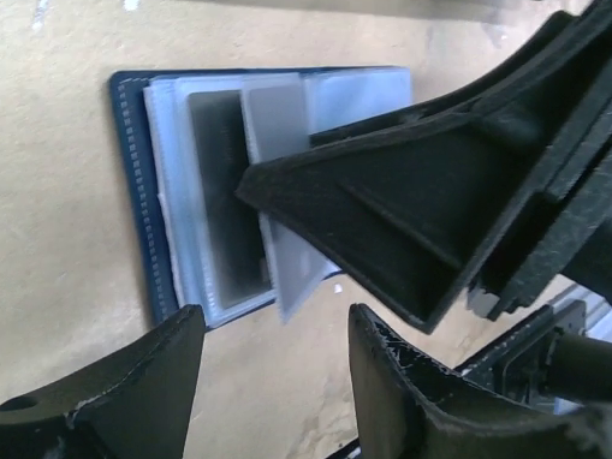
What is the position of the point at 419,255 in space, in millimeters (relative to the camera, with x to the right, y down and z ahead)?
(35, 8, 146)

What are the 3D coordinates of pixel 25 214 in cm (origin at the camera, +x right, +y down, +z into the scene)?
(-9.0, -0.5, 14.7)

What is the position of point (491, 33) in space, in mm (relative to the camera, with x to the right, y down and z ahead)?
(132, -141, 335)

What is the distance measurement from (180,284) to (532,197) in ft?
0.41

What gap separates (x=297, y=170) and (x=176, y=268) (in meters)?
0.06

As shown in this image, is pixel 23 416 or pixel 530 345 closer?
pixel 23 416

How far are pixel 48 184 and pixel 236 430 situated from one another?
13.7 cm

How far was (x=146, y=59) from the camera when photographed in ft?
0.55

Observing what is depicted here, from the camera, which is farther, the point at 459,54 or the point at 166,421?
the point at 459,54

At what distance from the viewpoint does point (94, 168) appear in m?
0.16

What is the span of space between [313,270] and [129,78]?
0.349ft

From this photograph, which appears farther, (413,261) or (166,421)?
(413,261)

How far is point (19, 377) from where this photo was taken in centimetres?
15.1

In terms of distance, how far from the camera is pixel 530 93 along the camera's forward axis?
11.8 centimetres

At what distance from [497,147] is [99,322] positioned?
14.4 centimetres

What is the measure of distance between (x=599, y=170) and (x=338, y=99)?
0.416 ft

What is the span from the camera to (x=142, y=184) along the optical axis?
0.559ft

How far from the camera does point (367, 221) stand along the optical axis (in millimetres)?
150

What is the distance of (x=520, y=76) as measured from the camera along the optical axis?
11.8 centimetres

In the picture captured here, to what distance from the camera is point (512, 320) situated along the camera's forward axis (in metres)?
0.42

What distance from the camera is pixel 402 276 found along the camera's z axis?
14.9 centimetres

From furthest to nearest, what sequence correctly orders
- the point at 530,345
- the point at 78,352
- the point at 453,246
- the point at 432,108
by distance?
the point at 530,345 → the point at 432,108 → the point at 78,352 → the point at 453,246

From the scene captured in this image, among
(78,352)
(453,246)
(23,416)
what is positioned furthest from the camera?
(78,352)
